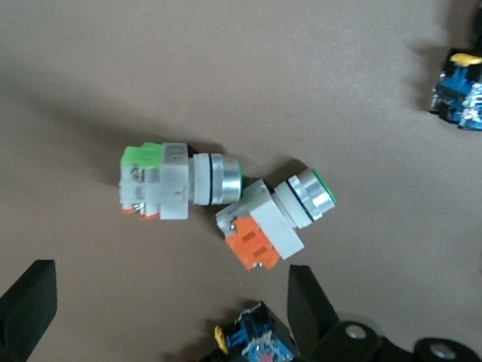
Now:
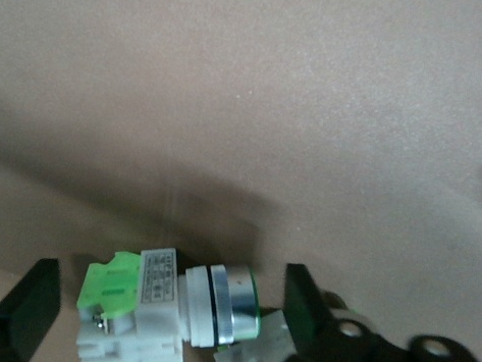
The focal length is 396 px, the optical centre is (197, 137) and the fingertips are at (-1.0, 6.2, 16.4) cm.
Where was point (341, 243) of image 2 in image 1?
[301, 136]
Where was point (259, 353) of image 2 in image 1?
[245, 204]
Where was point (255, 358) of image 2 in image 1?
[242, 207]
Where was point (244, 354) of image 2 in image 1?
[235, 207]
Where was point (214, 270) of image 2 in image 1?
[213, 156]
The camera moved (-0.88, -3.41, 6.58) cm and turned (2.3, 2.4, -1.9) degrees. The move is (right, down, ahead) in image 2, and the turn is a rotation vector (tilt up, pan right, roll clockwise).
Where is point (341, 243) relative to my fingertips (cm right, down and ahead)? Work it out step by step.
In image 1: (301, 136)
Lens distortion: small
Without the rotation = (301, 136) rotated by (-2.3, -2.4, 1.9) degrees = (283, 155)
Parallax in y = 155 - 243 = -88 px
Pixels from centre = 155 - 137 = 18 px
Depth = (focal length * move down - pixels from centre * move ahead) / parallax = (396 * (-3.41) - 18 * 6.58) / (-88) = (-1350.36 - 118.44) / (-88) = -1468.8 / (-88) = 16.7 cm
Right of the camera = (x - centre x) * depth / focal length = (341 - 197) * 16.7 / 396 = 6.1 cm
Down from the camera = (y - centre y) * depth / focal length = (243 - 137) * 16.7 / 396 = 4.5 cm
Offset = (right, down, depth) - fingertips = (6.1, 4.5, 16.7) - (-1.0, 6.2, 16.4) = (7.1, -1.7, 0.3) cm
If I closed now, would that point be between the fingertips? no
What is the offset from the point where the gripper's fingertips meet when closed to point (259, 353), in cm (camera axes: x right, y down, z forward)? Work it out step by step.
In image 1: (245, 204)
Lens distortion: small
Without the rotation = (245, 204) rotated by (-2.3, -2.4, 1.9) degrees = (226, 221)
Parallax in y = 221 - 353 = -132 px
Pixels from centre = 221 - 137 = 84 px
Depth = (focal length * move down - pixels from centre * move ahead) / parallax = (396 * (-3.41) - 84 * 6.58) / (-132) = (-1350.36 - 552.72) / (-132) = -1903.08 / (-132) = 14.4 cm
Right of the camera = (x - centre x) * depth / focal length = (259 - 197) * 14.4 / 396 = 2.3 cm
Down from the camera = (y - centre y) * depth / focal length = (353 - 137) * 14.4 / 396 = 7.9 cm
Offset = (right, down, depth) - fingertips = (2.3, 7.9, 14.4) - (-1.0, 6.2, 16.4) = (3.3, 1.7, -2.0) cm
If I closed now, would that point be between the fingertips? maybe
